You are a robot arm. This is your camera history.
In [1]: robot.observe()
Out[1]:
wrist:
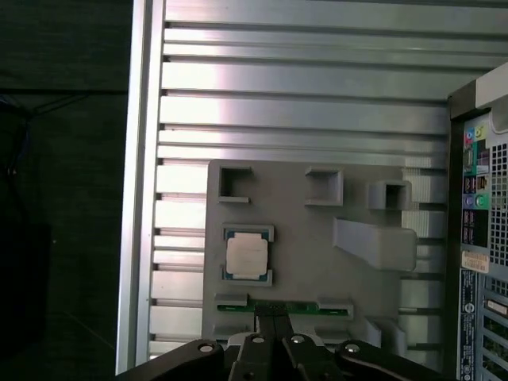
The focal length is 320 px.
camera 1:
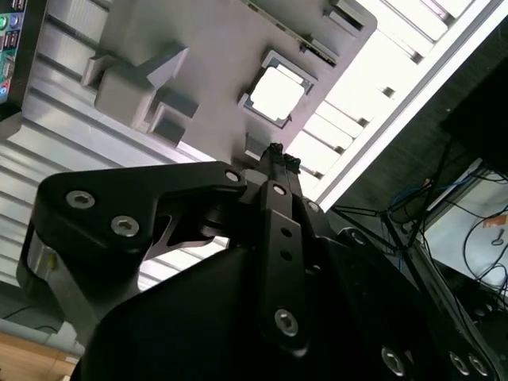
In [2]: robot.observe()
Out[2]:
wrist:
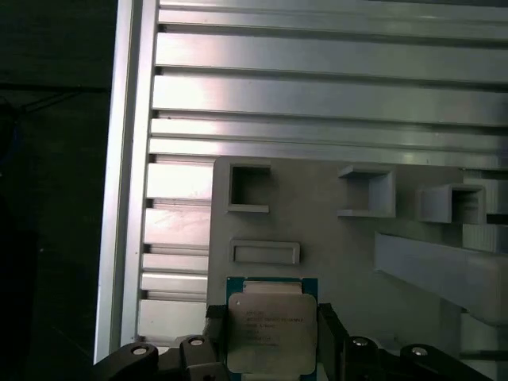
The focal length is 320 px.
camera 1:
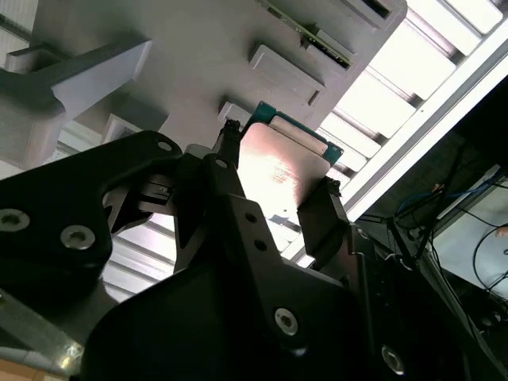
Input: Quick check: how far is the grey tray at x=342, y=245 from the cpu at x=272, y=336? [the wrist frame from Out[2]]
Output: Roughly 14.0cm in a straight line.
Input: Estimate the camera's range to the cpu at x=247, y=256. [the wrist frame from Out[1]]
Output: 33.5cm or so.
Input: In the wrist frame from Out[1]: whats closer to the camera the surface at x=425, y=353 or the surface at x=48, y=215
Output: The closer one is the surface at x=425, y=353.
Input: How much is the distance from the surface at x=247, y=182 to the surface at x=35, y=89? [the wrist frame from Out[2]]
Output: They're about 99.1cm apart.
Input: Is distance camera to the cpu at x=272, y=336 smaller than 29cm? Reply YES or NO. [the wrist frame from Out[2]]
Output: YES
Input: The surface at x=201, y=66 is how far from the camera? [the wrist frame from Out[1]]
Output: Maybe 36.2cm.
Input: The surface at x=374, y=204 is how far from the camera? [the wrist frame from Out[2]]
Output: 25.9cm.
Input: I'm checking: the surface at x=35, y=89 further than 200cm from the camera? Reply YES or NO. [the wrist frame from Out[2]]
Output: NO
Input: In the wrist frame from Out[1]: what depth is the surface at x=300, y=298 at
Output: I'd estimate 34.8cm.
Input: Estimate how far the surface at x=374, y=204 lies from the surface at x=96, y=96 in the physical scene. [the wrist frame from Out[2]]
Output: About 116.8cm, straight-line.
